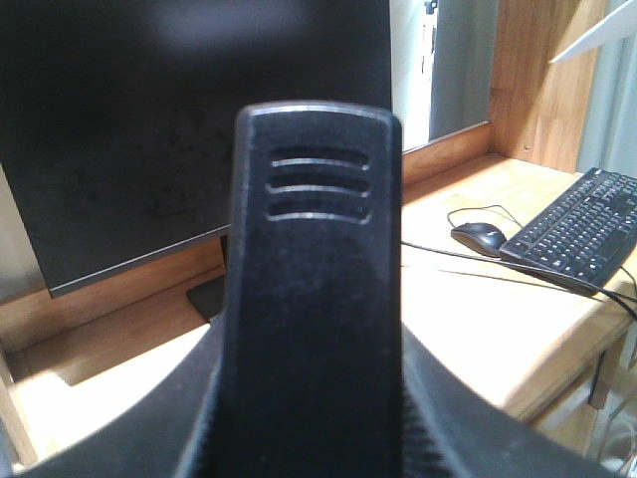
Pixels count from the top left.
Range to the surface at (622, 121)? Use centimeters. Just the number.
138.0

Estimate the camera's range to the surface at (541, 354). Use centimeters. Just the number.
62.8

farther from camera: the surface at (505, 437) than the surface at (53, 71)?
Nope

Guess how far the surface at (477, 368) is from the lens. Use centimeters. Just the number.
61.2

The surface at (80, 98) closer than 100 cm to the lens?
Yep

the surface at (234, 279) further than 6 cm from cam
Yep

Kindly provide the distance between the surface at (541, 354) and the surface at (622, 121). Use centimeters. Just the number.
104.6

